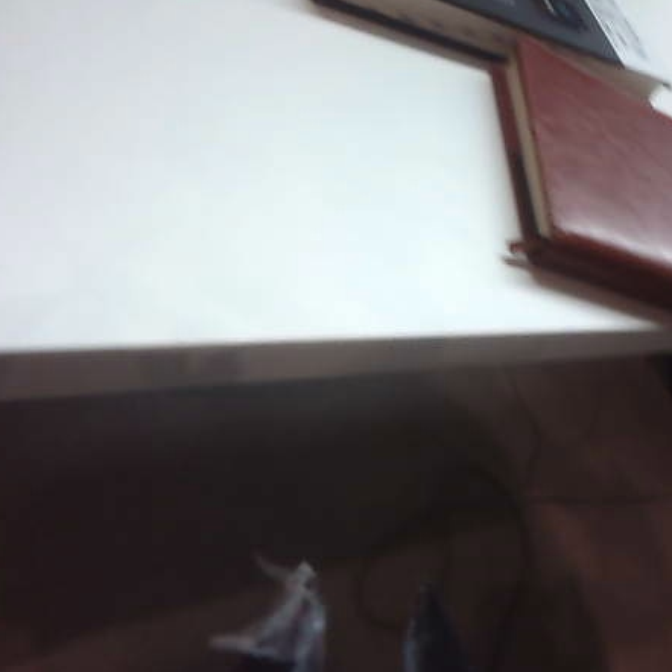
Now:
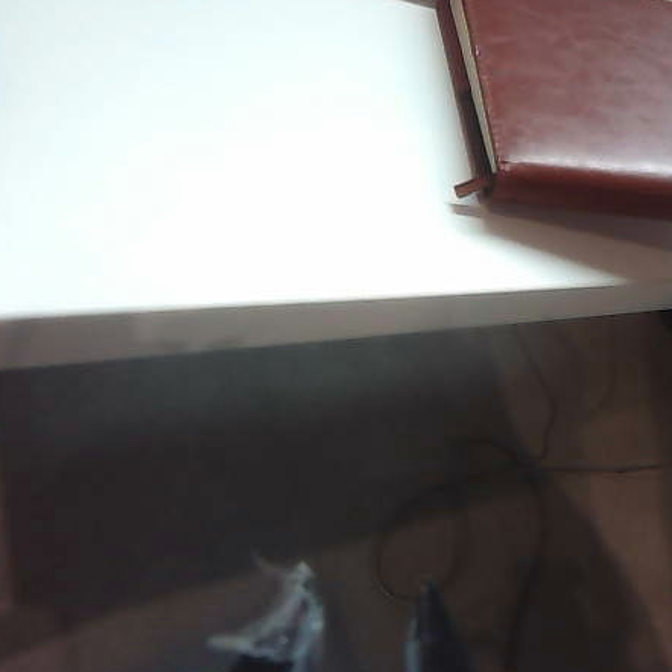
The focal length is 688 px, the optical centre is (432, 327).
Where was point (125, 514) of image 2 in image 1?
[107, 534]
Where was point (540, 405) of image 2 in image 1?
[525, 434]
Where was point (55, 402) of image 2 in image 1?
[40, 417]
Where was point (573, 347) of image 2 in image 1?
[559, 377]
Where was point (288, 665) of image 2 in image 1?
on the gripper
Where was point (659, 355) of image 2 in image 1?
[641, 387]
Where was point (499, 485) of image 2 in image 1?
[482, 514]
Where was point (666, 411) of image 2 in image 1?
[648, 444]
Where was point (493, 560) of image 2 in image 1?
[475, 589]
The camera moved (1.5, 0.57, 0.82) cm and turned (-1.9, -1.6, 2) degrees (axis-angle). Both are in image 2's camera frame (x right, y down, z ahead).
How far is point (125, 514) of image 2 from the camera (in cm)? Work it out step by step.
Same point in image 1: (107, 534)
Lens distortion: small
With the camera's turn undone = (107, 534) rotated by (1.9, 1.6, -2) degrees = (140, 518)
Parallax in x = 140 − 125 = 15 px
Pixels from centre = 140 − 432 = -292 px
Depth = (focal length × move right − pixels from centre × move ahead) ÷ parallax = (688 × 1.5 − (-292) × 0.82) ÷ 15 = (1032 − (-239.44)) ÷ 15 = 1271.44 ÷ 15 = 84.8 cm
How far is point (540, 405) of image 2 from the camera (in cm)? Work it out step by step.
Same point in image 1: (525, 434)
Lens distortion: small
With the camera's turn undone = (525, 434) rotated by (1.9, 1.6, -2) degrees = (547, 408)
Parallax in x = 547 − 540 = 7 px, too small to triangulate
Depth ≈ 125.0 cm
